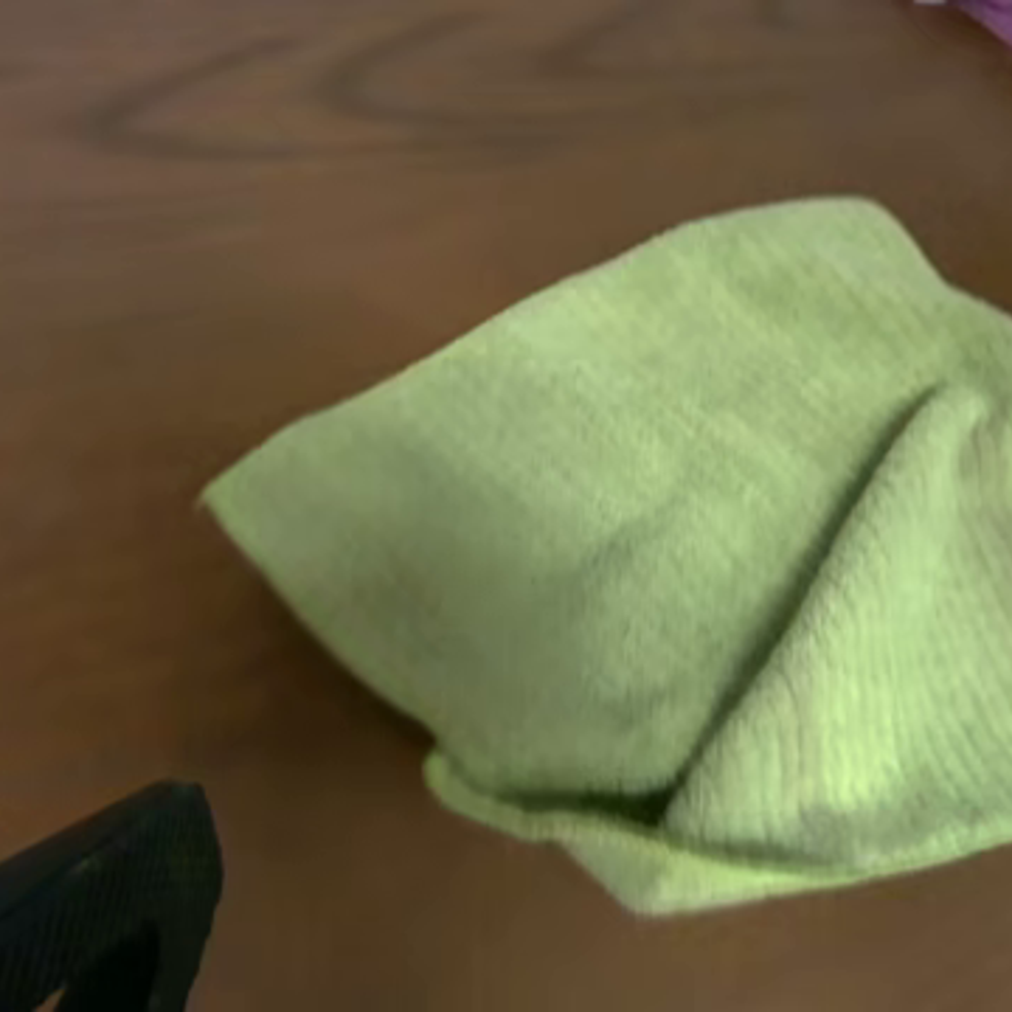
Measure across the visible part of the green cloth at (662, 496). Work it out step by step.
Physical span ~ 22.9 cm
Opposite edges: (556, 288), (858, 879)
Apparent span = sqrt((858 - 556)**2 + (879 - 288)**2) = 664 px
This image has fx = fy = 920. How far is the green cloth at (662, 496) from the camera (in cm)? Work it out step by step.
Distance = focal length * physical span / apparent span = 920 * 22.9 / 664 = 31.7 cm
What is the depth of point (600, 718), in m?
0.274
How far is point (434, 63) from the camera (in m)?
0.400
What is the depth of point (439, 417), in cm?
31.1
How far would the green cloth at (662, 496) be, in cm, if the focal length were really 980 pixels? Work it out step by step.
Distance = focal length * physical span / apparent span = 980 * 22.9 / 664 = 33.8 cm
